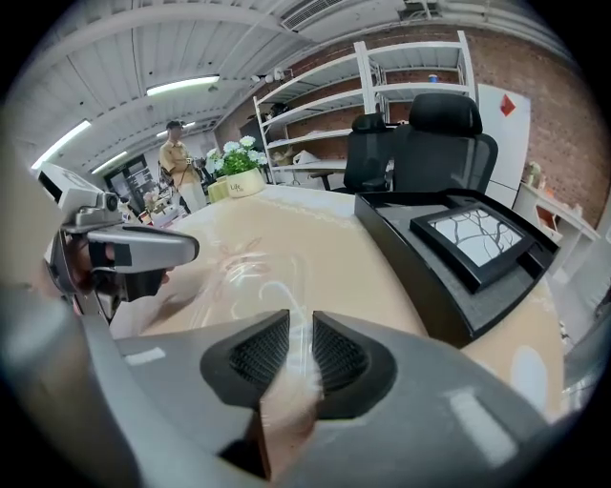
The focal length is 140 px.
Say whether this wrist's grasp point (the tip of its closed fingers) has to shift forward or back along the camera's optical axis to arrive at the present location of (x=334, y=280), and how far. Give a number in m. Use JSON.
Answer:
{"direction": "forward", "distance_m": 0.030}

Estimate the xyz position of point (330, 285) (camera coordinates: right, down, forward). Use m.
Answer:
(0.027, 0.043, 0.133)

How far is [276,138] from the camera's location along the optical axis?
258.8 cm

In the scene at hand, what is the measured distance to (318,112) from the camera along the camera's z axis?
1.880 metres

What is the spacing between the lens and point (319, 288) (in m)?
0.133

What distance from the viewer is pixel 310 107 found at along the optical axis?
4.881 ft

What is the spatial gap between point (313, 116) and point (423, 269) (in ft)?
9.473

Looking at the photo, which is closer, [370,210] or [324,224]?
[370,210]

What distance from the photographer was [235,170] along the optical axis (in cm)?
38.2

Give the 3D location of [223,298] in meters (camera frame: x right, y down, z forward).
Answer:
(-0.086, 0.064, 0.140)

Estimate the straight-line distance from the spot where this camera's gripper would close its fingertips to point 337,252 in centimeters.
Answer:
8.8

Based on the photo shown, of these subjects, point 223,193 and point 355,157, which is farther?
point 223,193

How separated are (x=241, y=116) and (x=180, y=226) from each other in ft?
15.119

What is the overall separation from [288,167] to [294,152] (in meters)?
0.319

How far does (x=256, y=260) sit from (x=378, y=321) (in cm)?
15.2

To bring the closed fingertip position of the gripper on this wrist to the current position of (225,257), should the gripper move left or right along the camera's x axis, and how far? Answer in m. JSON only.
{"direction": "left", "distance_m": 0.107}

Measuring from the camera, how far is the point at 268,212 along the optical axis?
0.302 meters

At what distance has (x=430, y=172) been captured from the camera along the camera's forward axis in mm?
504

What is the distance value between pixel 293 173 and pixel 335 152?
1.133 metres

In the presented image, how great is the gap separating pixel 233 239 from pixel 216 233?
0.065 metres

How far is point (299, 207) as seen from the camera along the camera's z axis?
0.294 m

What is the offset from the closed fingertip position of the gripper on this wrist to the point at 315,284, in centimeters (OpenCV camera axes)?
(2.0, -1.0, 3.1)

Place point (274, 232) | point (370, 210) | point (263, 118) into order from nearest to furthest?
point (370, 210) → point (274, 232) → point (263, 118)

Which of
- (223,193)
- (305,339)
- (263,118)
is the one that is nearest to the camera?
(305,339)

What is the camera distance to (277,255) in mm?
183

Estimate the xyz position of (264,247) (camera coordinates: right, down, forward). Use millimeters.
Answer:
(-54, 10, 202)

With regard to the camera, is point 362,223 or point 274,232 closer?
point 362,223
